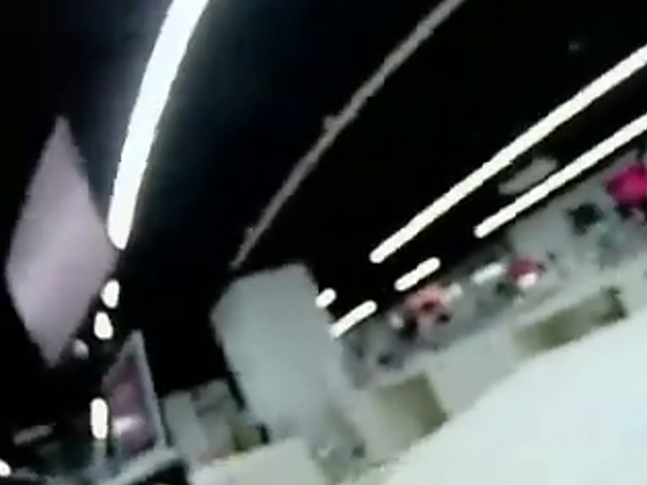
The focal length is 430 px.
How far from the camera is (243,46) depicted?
2.432 meters

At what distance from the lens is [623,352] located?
0.587 meters

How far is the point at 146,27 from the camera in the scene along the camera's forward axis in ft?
6.363

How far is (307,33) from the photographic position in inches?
98.82

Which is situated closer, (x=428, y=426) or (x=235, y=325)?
(x=428, y=426)

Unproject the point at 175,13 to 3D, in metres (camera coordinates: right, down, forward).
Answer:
(-0.639, -1.024, 1.642)

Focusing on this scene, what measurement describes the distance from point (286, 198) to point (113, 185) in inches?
63.75

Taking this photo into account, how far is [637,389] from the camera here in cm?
39.5

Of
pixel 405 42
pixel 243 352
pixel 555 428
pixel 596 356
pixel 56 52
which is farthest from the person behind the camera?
pixel 243 352

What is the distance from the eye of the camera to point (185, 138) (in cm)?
291.7

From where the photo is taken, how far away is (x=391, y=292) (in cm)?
522.3

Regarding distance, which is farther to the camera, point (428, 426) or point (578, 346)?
point (428, 426)

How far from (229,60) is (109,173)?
106.0 cm

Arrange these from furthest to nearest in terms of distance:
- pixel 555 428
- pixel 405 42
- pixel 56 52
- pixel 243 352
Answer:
pixel 243 352
pixel 405 42
pixel 56 52
pixel 555 428

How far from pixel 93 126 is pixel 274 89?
1.199 m

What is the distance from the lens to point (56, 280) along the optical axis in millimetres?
861

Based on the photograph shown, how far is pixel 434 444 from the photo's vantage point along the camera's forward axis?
0.683 metres

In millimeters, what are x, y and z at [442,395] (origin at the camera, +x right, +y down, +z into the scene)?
(840, 1061, 2849)

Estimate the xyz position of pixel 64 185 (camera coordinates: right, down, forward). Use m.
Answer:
(-0.526, -0.138, 0.780)

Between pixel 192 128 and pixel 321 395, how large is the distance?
2.840m

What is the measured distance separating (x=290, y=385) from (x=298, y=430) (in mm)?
478

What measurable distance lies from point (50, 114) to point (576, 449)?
265.8 cm

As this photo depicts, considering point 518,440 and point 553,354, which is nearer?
point 518,440
